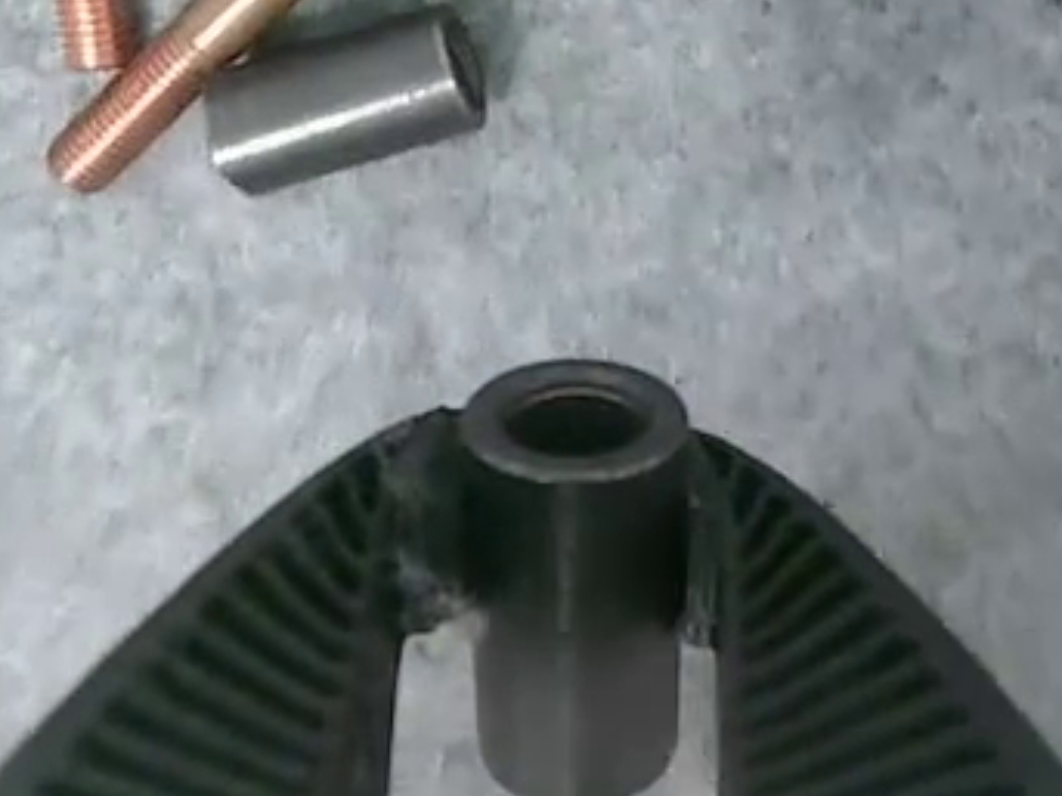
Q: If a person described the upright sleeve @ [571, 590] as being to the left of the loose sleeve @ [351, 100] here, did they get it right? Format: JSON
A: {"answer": "no"}
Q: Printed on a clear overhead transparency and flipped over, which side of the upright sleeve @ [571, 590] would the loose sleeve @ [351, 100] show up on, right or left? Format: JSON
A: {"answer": "right"}
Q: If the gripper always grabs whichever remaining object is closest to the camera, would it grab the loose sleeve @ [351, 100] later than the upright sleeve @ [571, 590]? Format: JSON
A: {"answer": "yes"}
